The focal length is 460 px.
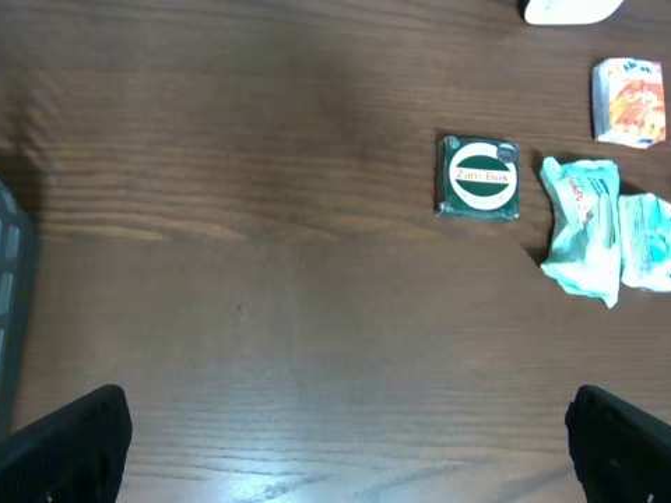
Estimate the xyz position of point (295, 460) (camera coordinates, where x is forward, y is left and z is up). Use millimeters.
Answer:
(340, 30, -157)

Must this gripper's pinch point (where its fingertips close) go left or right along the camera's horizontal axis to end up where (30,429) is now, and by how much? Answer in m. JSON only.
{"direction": "left", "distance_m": 0.050}

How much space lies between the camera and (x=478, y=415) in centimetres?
35.6

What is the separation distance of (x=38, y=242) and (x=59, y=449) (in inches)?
13.17

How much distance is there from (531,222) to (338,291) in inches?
6.95

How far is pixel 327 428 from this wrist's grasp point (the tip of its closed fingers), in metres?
0.270

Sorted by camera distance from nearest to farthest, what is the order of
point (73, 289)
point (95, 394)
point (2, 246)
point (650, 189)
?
point (95, 394)
point (2, 246)
point (73, 289)
point (650, 189)

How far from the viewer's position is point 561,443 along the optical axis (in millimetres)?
357

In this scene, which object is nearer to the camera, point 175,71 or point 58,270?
point 58,270

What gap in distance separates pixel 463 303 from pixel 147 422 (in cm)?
26.0

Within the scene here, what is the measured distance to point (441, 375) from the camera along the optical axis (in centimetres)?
35.9

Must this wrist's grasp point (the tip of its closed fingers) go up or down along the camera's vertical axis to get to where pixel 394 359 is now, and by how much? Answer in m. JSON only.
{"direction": "down", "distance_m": 0.052}

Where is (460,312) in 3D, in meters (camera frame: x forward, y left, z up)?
(0.369, -0.102, -0.050)

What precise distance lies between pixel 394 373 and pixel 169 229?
211 mm

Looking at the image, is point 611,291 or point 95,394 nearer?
point 95,394

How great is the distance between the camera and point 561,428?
0.360 metres

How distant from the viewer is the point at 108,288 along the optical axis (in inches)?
13.78

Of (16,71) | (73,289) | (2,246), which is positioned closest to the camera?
(2,246)

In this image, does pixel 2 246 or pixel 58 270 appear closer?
pixel 2 246

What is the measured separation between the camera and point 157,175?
367mm

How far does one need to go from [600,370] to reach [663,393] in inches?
2.28

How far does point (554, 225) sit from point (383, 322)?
6.74 inches

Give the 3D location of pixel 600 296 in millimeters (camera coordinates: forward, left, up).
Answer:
(378, -225, -39)

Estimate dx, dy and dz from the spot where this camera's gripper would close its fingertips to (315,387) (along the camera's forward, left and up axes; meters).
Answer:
(0.255, 0.016, -0.071)

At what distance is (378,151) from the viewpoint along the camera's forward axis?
0.385 meters

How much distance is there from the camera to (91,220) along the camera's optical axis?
357 mm

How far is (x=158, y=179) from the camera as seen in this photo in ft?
1.203
